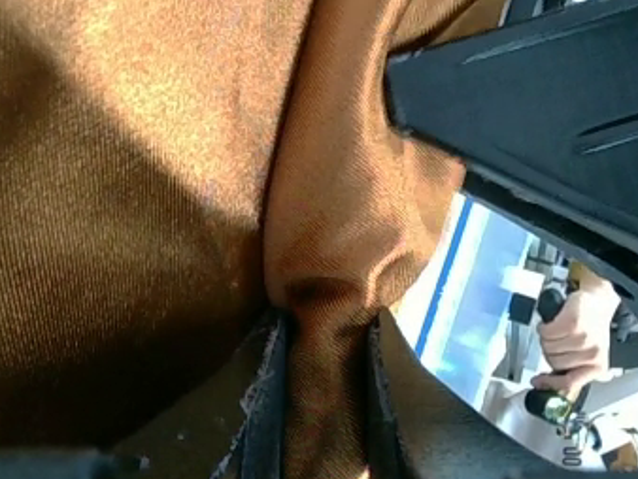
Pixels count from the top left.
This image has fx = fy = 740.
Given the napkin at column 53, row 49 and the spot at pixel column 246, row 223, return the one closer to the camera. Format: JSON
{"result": "napkin at column 53, row 49"}
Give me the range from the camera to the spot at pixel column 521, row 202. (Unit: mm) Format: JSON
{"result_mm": 167}
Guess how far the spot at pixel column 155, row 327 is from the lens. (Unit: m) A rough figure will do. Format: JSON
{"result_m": 0.12}
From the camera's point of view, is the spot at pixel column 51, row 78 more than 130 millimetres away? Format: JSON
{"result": false}
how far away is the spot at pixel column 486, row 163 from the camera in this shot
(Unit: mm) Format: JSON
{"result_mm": 132}
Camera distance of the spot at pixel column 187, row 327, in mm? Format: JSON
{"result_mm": 130}
